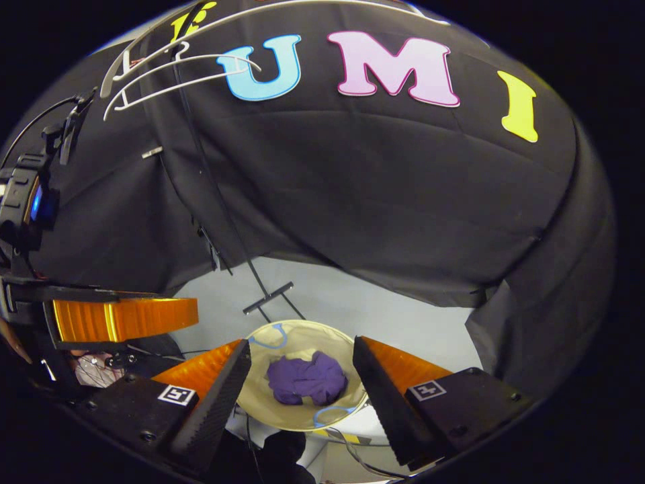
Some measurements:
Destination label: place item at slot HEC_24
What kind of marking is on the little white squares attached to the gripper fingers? Black-and-white square tag patterns
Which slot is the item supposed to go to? HEC_24
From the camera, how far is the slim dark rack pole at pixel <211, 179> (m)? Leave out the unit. 0.548
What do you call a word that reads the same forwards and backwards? A word that reads the same in both directions is called a palindrome.
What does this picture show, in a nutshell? It shows a gripper's fisheye view of a purple cloth in a round cream container, in front of a black fabric backdrop.
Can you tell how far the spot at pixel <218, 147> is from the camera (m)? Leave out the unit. 0.685
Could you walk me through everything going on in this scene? A wide fisheye view looks past a gripper's black and orange fingers toward a round cream container with a crumpled purple cloth inside. Behind it, black fabric hangs like a wall, with large colorful letters along the top. White hangers are visible at the upper left, and a second gripper-like device with an orange finger sits at the left.
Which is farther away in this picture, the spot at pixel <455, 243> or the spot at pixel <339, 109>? spot at pixel <455, 243>
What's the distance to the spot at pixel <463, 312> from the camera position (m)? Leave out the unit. 0.714
